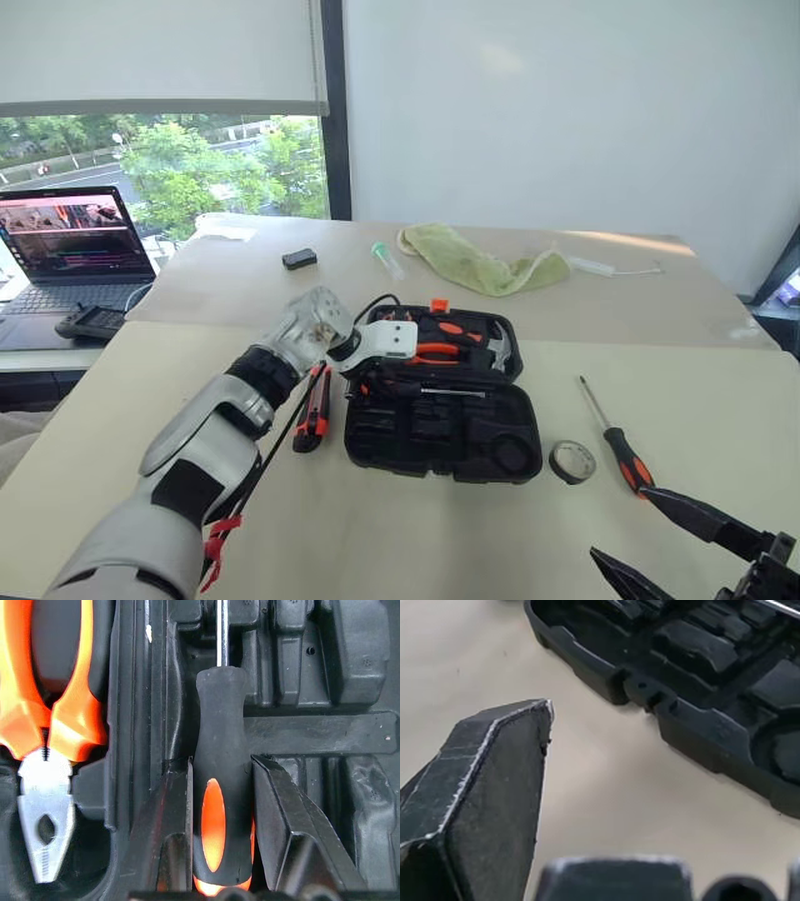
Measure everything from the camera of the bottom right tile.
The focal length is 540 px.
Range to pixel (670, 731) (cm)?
around 27.7cm
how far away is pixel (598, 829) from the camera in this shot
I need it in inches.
around 10.4in
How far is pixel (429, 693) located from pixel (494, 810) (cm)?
around 29.8cm
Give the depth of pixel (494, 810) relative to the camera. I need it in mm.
around 73mm
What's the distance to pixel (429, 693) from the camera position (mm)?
around 353mm
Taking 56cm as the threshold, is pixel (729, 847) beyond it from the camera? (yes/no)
no
